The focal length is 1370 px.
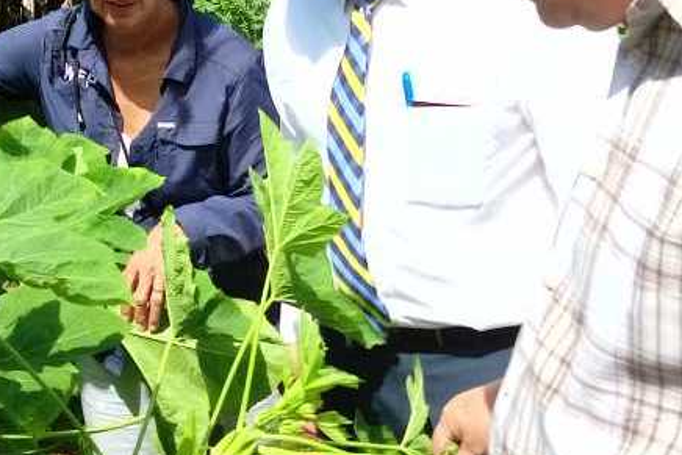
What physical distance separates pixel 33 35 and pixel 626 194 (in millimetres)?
1820

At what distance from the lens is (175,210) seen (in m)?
2.52

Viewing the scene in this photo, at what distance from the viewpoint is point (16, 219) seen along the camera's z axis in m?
1.31

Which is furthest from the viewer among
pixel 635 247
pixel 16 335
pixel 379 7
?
pixel 379 7

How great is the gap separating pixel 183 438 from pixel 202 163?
1.21 metres

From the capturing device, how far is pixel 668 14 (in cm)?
121

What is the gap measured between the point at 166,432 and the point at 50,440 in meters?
0.19

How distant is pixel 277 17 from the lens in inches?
105

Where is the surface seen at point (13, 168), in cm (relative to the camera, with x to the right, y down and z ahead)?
(-33, -6, 138)

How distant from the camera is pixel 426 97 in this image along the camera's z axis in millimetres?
2315

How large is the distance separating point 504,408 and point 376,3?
1144 millimetres

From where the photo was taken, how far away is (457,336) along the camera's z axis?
7.89ft

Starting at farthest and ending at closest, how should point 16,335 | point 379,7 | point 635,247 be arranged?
point 379,7
point 16,335
point 635,247

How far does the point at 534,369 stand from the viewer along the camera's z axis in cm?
136

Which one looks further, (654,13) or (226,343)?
(226,343)

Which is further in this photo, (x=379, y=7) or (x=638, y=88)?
(x=379, y=7)

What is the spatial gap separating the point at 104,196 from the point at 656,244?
2.21 ft

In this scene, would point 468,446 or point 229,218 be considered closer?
point 468,446

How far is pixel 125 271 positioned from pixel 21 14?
31.3 ft

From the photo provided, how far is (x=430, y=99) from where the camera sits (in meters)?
2.31

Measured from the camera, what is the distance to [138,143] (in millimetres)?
2643

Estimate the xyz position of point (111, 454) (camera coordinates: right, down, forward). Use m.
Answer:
(-0.45, 0.45, 2.70)

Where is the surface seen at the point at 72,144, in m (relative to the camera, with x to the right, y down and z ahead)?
(-0.36, -0.11, 1.81)
